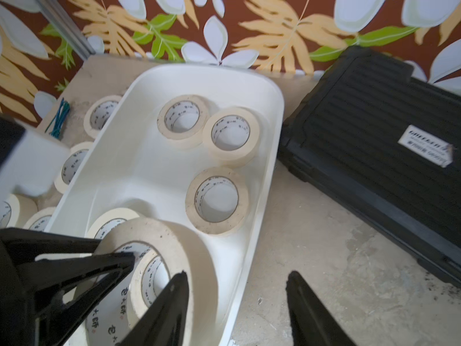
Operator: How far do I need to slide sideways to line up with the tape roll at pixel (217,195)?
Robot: left by 36 millimeters
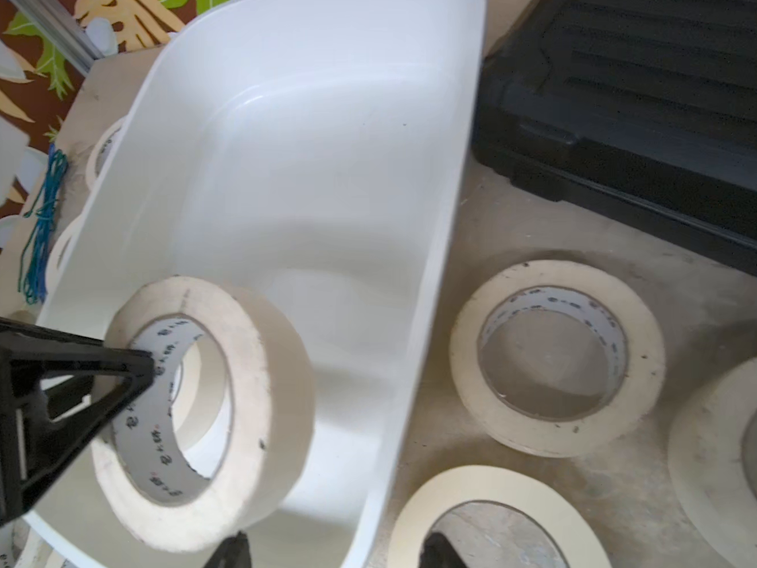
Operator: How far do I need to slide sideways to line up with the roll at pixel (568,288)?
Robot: right by 148 millimeters
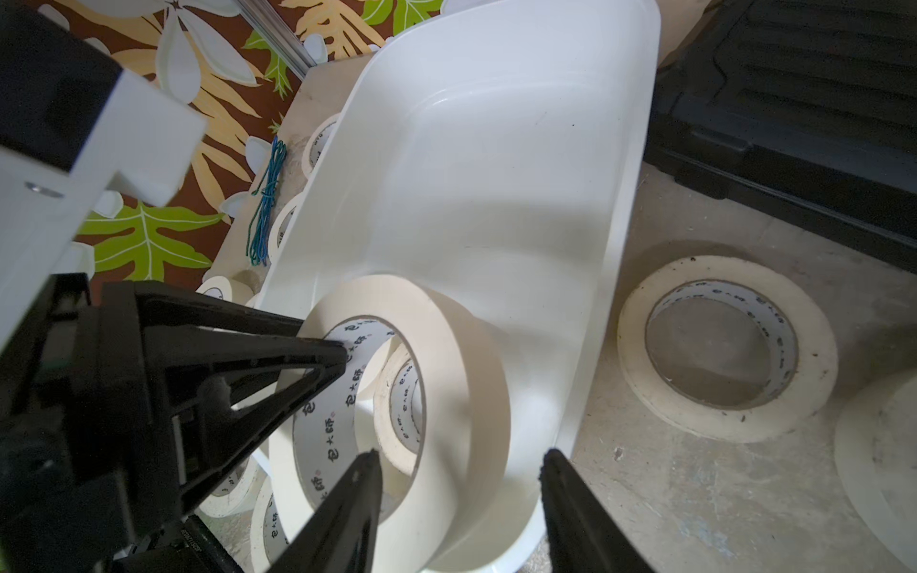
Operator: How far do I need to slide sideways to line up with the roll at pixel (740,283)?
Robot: right by 191 millimeters
